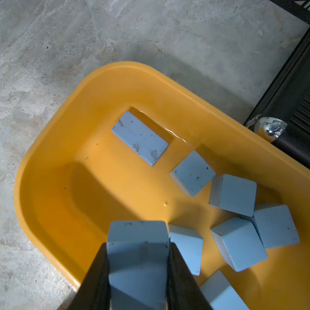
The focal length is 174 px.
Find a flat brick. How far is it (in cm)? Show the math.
Location: (140, 141)
Edges: (118, 120), (160, 155)
Span in the image = sqrt((160 - 118)^2 + (155 - 120)^2) = 55 px
Physical span ≈ 5.8 cm
Distance from the camera = focal length * physical span / span in the image = 174 * 5.8 / 55 = 18.3 cm
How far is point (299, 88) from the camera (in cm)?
13.7
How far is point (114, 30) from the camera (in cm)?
23.0
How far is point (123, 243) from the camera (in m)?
0.078
